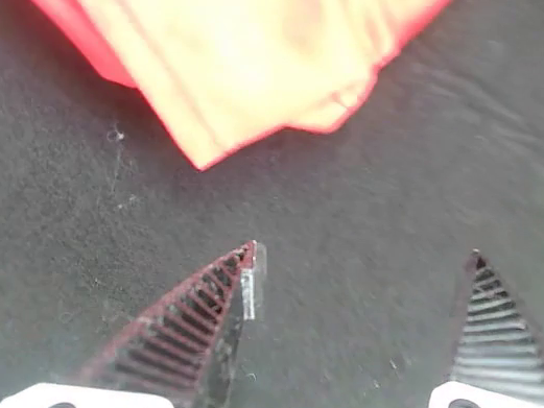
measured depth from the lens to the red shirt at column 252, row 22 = 18.7 cm
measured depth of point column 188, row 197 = 22.3 cm
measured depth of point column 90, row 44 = 19.3 cm
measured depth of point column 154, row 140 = 21.7 cm
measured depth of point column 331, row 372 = 24.8 cm
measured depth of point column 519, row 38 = 20.4 cm
